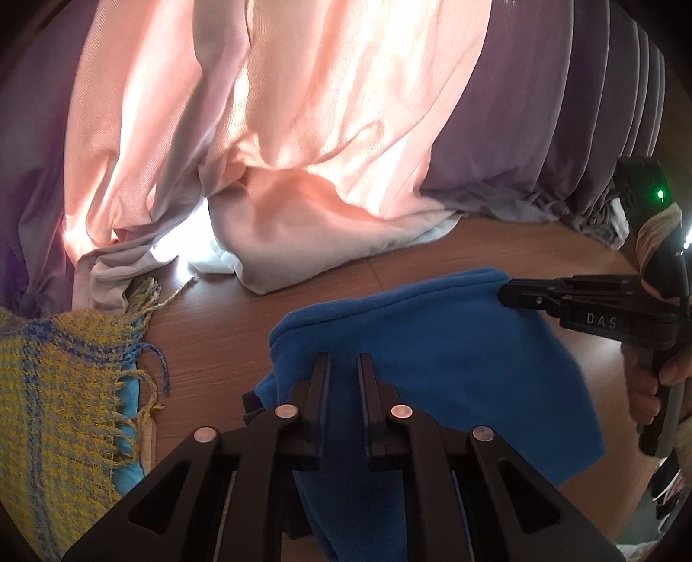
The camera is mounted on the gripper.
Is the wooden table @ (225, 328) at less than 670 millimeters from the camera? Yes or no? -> yes
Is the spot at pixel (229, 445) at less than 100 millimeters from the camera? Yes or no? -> yes
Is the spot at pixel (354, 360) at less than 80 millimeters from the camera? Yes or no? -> no
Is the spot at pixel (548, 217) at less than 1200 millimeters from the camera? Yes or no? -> yes
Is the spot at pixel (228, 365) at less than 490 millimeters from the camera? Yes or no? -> yes
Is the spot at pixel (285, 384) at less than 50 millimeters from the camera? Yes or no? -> no
